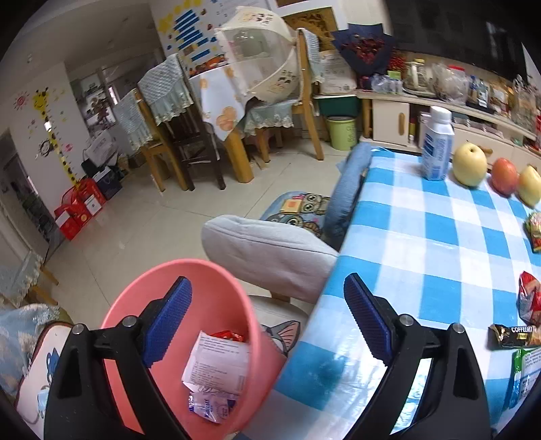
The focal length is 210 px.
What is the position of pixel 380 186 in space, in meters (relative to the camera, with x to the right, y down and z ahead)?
(0.197, -0.060, 0.319)

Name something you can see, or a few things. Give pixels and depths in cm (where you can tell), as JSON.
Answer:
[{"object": "blue-checked table", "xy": [423, 243], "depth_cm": 21.3}, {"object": "red wrapper", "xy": [230, 336], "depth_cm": 26.0}, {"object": "white printed paper", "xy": [219, 361]}, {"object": "clear blue-printed packet", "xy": [211, 407]}, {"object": "pink bin", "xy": [216, 301], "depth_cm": 23.5}, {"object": "blue cushion", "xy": [348, 189], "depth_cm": 32.8}]

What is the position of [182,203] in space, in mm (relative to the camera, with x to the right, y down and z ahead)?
(-622, -131, 1436)

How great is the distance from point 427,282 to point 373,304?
16.6 cm

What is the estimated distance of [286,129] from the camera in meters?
1.721

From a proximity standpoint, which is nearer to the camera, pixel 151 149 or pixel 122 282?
pixel 122 282

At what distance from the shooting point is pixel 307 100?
1.117 m

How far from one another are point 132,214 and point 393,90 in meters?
2.217

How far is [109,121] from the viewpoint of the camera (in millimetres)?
2672

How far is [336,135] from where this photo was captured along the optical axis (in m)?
1.376

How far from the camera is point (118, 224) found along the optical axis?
60.20 inches

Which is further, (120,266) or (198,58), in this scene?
(198,58)

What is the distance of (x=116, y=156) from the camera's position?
2343mm

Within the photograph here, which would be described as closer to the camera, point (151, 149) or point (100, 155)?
point (151, 149)

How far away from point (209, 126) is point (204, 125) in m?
0.033

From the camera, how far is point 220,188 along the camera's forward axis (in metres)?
1.403

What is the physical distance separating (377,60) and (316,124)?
28.65 inches

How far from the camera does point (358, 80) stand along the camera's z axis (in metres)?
1.070
